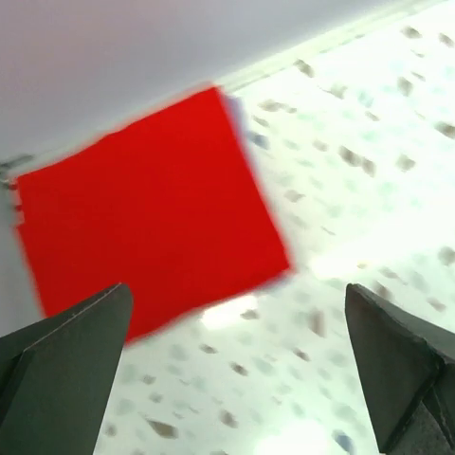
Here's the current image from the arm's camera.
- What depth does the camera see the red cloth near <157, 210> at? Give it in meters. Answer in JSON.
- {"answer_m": 0.389}
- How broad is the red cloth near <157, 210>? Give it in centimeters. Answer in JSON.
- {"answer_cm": 25.4}
